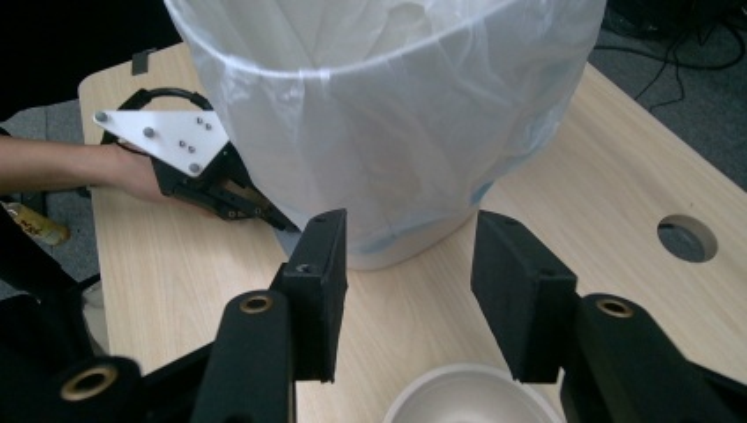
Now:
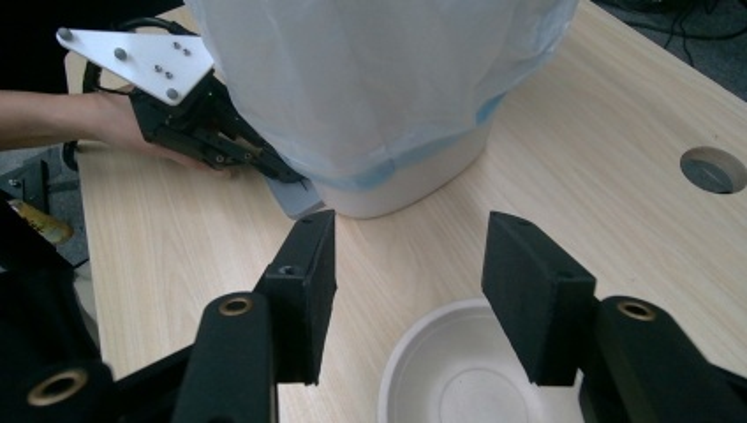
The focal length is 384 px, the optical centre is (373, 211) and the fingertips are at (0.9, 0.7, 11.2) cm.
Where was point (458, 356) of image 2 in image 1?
[449, 413]
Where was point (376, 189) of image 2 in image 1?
[377, 252]
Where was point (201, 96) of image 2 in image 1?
[217, 159]
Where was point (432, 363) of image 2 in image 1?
[425, 419]
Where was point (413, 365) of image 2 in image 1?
[408, 417]
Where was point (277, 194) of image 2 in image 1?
[283, 243]
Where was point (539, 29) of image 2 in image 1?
[532, 128]
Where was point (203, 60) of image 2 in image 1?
[221, 133]
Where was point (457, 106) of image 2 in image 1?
[454, 198]
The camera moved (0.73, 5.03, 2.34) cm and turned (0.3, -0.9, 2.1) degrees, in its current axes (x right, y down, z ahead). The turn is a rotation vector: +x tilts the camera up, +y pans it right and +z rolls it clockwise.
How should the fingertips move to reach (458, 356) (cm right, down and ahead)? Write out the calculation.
Same point in image 1: (449, 413)
Lens distortion: small
Corrected for the turn = (449, 413) rotated by (-0.3, 0.9, -2.1) degrees = (463, 413)
Shift in y = 413 − 356 = 57 px
Pixels from centre = 413 − 211 = 202 px
Depth = (focal length × move down − pixels from centre × move ahead) / shift = (384 × 5.03 − 202 × 2.34) / 57 = (1931.52 − 472.68) / 57 = 1458.84 / 57 = 25.6 cm
Right of the camera ≈ 5.8 cm
Down from the camera ≈ 9.8 cm
From the fingertips = (right, down, depth) − fingertips = (5.8, 9.8, 25.6) − (0.9, 0.7, 11.2) = (4.9, 9.1, 14.4) cm
Would the fingertips close on that exact spot? no
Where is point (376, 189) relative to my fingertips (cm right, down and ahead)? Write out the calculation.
Same point in image 1: (377, 252)
Lens distortion: small
Corrected for the turn = (377, 252) rotated by (-0.3, 0.9, -2.1) degrees = (385, 254)
Shift in y = 254 − 189 = 65 px
Pixels from centre = 254 − 211 = 43 px
Depth = (focal length × move down − pixels from centre × move ahead) / shift = (384 × 5.03 − 43 × 2.34) / 65 = (1931.52 − 100.62) / 65 = 1830.9 / 65 = 28.2 cm
Right of the camera = (x − centre x) × depth / focal length = (376 − 373) × 28.2 / 384 = 0.2 cm
Down from the camera = (y − centre y) × depth / focal length = (189 − 211) × 28.2 / 384 = -1.6 cm
From the fingertips = (right, down, depth) − fingertips = (0.2, -1.6, 28.2) − (0.9, 0.7, 11.2) = (-0.7, -2.3, 17.0) cm
Would the fingertips close on that exact spot? no
